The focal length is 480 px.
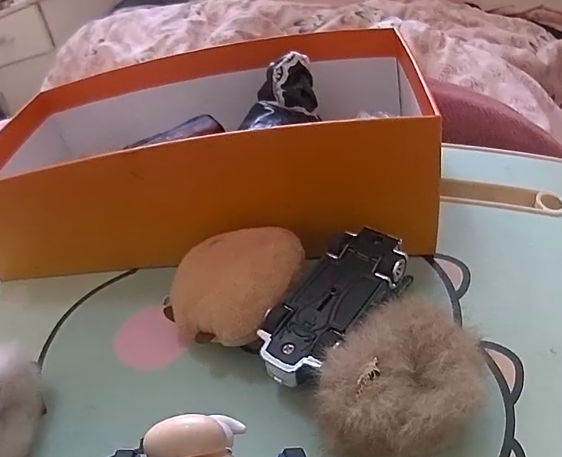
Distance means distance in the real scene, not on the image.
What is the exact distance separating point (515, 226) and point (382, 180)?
85 millimetres

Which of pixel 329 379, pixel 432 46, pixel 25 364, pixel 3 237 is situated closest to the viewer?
pixel 329 379

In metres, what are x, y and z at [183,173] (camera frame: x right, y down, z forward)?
(-0.038, -0.023, 0.190)

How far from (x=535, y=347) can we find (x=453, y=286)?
44mm

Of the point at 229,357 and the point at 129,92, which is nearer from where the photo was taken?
the point at 229,357

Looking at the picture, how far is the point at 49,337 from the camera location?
205 millimetres

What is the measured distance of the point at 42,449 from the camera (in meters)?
0.155

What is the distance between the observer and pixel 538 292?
18.4 cm

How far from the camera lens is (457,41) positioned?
0.647 m

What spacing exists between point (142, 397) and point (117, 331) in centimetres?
4.1

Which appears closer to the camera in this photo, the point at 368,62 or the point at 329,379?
the point at 329,379

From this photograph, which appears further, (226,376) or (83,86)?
(83,86)

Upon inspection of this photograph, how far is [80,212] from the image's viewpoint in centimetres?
20.8

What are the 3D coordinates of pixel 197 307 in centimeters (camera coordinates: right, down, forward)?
(-2.9, 2.8, 16.7)

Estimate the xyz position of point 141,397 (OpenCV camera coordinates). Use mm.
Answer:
(-53, 64, 171)

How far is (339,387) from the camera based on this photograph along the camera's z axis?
130 millimetres

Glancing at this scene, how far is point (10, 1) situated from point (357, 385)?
159.8cm

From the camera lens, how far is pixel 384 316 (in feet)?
0.481

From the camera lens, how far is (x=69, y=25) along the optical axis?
1.308m

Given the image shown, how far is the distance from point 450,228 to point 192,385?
5.51 inches

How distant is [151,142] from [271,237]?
101 millimetres

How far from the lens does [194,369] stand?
0.583 feet

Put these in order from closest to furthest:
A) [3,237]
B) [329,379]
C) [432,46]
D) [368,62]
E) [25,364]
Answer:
[329,379] → [25,364] → [3,237] → [368,62] → [432,46]
